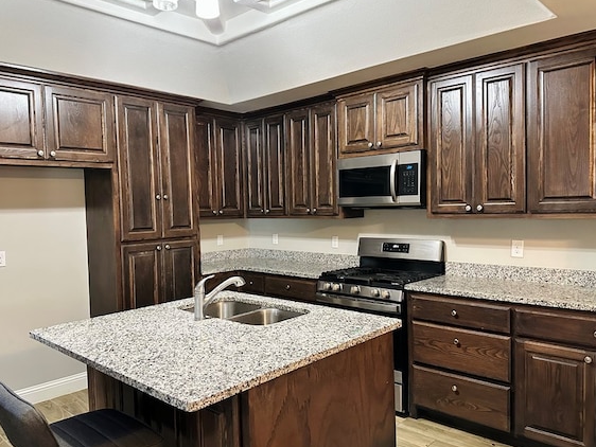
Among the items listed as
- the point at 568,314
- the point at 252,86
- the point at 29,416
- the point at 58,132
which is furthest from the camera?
the point at 252,86

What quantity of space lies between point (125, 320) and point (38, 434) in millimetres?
917

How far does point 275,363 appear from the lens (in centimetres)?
166

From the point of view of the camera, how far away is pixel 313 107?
4099 millimetres

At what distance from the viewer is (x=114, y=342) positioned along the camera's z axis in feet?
6.49

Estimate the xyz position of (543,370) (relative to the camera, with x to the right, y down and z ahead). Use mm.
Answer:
(1357, 813, 2669)

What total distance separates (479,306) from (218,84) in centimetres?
274

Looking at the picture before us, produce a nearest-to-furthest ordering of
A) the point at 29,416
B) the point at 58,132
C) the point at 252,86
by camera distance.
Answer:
the point at 29,416
the point at 58,132
the point at 252,86

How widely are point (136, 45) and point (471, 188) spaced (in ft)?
8.35

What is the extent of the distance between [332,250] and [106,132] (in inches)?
86.0

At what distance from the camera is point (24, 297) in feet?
11.7

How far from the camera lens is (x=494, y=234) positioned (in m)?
3.40

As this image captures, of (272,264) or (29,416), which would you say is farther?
(272,264)

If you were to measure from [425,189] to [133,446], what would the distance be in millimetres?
2495

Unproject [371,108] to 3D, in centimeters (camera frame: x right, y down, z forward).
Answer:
(55, -86, 360)

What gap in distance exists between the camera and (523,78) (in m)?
2.92

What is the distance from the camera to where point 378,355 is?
2141 millimetres

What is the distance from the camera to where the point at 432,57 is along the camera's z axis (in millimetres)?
3055

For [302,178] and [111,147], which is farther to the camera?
[302,178]

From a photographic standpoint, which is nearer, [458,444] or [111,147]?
[458,444]

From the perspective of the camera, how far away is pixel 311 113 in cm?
411

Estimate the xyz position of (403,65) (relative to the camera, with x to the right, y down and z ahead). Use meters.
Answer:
(0.70, -1.06, 3.20)

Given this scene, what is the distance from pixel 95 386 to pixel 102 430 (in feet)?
1.82
